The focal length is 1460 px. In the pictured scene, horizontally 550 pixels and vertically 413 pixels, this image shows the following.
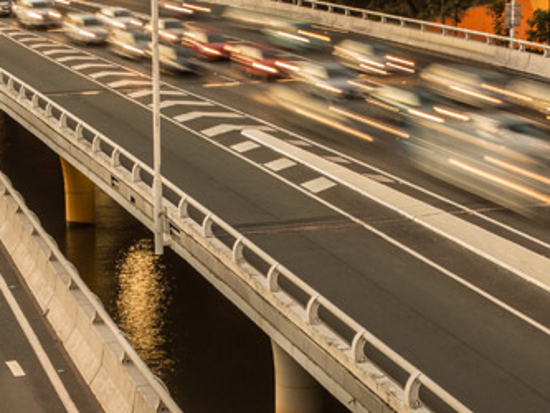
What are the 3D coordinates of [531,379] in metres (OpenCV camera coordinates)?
(4.27, 2.88, 24.16)

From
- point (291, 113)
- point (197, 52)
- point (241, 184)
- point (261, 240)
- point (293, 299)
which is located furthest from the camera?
point (197, 52)

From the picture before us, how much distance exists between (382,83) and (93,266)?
16.2 metres

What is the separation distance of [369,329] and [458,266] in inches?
196

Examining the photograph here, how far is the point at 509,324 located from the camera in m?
27.2

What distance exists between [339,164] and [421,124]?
7595mm

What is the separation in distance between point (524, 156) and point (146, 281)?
12.7 meters

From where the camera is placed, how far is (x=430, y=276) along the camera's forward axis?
101 feet

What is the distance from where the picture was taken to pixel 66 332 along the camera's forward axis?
27.9 metres

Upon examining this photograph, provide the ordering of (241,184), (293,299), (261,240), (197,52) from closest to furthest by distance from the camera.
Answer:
(293,299), (261,240), (241,184), (197,52)

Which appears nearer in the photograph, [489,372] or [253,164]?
[489,372]

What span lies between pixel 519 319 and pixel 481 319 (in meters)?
0.71

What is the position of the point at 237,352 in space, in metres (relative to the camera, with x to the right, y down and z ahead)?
(-1.04, 4.02, 39.89)

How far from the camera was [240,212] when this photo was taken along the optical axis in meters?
37.2

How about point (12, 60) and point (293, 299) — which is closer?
point (293, 299)

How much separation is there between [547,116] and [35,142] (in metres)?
28.0

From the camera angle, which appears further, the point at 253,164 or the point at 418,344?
the point at 253,164

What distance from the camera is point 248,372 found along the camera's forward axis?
3815cm

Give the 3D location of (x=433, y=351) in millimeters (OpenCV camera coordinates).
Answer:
(2814, 2567, 25753)

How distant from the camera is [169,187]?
35445 millimetres

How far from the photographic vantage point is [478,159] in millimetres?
43634

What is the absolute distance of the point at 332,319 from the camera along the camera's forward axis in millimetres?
27878

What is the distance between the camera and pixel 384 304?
28777mm
